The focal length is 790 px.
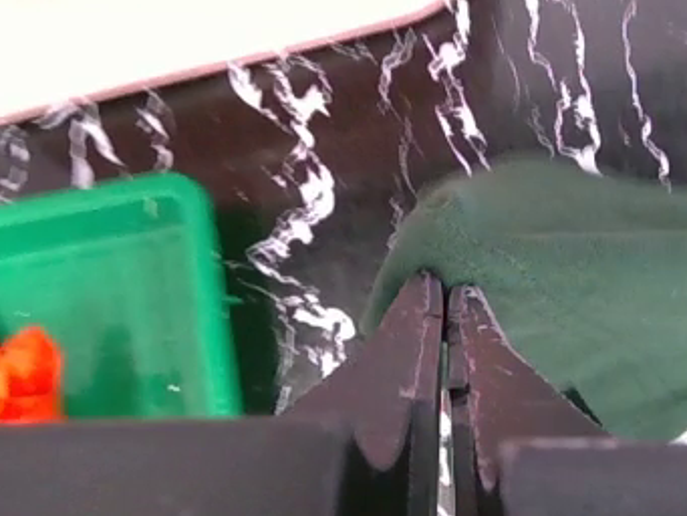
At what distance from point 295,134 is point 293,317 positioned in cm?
10.1

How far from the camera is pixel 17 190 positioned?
1.530 ft

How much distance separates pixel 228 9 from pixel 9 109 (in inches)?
5.07

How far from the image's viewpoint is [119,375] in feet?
1.469

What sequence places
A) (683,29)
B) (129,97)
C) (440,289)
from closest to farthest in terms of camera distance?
1. (440,289)
2. (683,29)
3. (129,97)

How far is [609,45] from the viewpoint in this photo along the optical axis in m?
0.419

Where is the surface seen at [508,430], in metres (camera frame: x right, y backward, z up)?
(0.017, -0.078, -0.017)

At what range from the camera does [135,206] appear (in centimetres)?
40.4

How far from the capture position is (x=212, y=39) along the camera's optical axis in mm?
429

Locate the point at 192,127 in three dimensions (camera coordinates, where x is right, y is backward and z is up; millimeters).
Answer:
(-83, -453, 74)

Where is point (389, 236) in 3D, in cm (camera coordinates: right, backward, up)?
(2.6, -43.1, 1.2)

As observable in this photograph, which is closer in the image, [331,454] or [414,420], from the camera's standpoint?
[331,454]

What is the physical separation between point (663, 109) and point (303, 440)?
42.6 centimetres

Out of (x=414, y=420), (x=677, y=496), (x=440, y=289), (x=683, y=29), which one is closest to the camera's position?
(x=677, y=496)

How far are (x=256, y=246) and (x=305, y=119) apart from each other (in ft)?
0.247

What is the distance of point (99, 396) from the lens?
0.448 m

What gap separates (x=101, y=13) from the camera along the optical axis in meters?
0.438

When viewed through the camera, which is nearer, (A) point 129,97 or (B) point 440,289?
(B) point 440,289

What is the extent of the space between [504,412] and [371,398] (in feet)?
0.050

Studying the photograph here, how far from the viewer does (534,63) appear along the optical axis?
1.394ft

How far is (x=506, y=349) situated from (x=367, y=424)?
0.030 metres

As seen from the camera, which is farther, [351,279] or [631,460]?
[351,279]

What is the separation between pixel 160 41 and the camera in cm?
43.3
